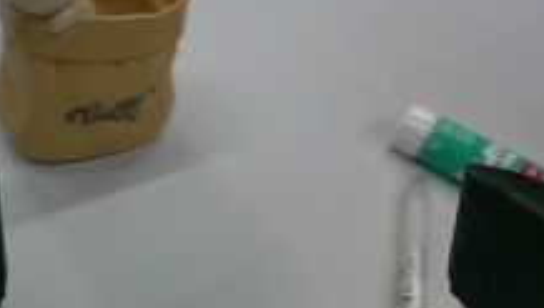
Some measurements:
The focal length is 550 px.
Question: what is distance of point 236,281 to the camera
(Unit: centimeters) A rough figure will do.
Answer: Depth: 22 cm.

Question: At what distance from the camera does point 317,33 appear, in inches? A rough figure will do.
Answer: Estimated at 14 in.

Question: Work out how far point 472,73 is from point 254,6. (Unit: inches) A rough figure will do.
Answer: Around 6 in, point to point.

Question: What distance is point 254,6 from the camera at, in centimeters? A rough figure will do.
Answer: Point 254,6 sits about 37 cm away.

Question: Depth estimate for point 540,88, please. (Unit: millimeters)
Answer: I'd say 389 mm.

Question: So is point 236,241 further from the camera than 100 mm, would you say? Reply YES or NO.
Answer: YES

